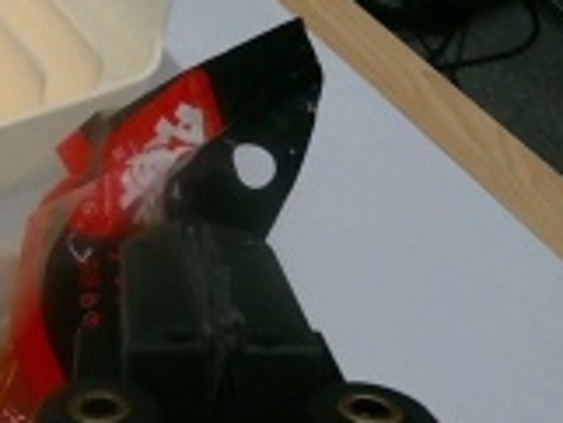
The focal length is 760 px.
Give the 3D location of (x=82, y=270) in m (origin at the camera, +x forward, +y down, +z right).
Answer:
(0.113, 0.009, -0.031)

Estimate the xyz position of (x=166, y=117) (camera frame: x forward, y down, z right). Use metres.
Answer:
(0.127, -0.016, -0.020)

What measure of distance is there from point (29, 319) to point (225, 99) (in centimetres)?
5.0

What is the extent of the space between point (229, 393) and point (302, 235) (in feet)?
0.861

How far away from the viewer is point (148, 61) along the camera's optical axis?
306 mm

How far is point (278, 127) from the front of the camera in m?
0.134

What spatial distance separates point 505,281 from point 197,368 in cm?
30.2

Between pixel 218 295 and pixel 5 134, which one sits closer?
pixel 218 295

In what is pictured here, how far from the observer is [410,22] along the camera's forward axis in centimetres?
164.9

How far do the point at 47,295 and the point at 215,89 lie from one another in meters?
0.045

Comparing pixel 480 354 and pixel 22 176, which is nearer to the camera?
pixel 22 176

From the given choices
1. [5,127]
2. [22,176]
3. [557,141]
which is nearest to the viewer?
[5,127]

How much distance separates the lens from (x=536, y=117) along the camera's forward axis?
1564 millimetres

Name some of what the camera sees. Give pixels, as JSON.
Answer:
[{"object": "packet", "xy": [110, 239]}]

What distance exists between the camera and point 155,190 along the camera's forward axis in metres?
0.123

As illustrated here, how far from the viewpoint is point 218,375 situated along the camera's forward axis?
0.263 feet

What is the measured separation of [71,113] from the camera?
28.1 centimetres

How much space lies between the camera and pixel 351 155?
1.271ft
